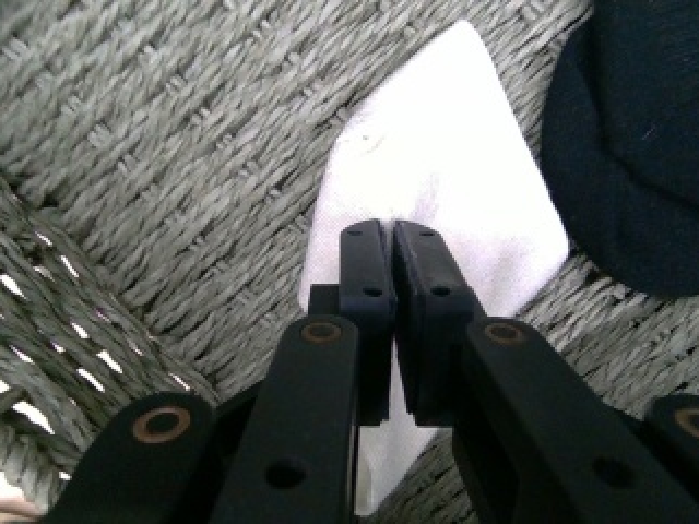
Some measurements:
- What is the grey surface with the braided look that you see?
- It is a woven surface made of twisted, rope-like strands.
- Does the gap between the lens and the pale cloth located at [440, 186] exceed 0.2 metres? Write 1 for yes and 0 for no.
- 0
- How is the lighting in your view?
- Bright, with some washed-out areas
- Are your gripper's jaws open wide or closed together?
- Closed together
